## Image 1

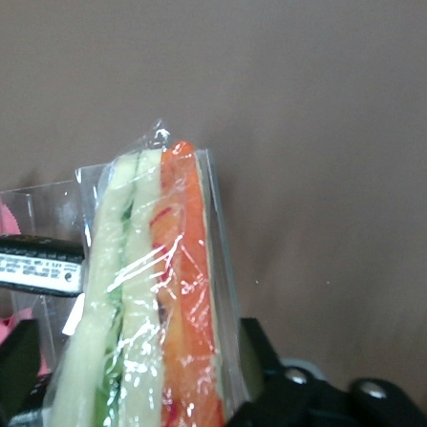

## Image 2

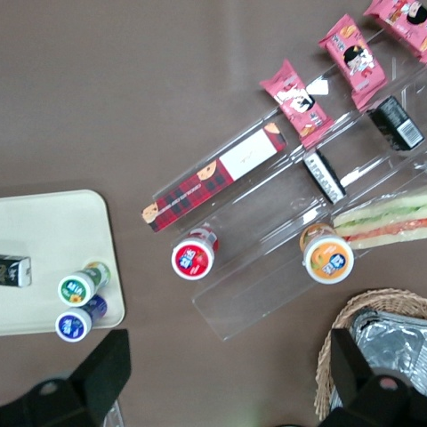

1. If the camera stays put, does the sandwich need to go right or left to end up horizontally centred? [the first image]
right
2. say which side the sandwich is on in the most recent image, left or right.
right
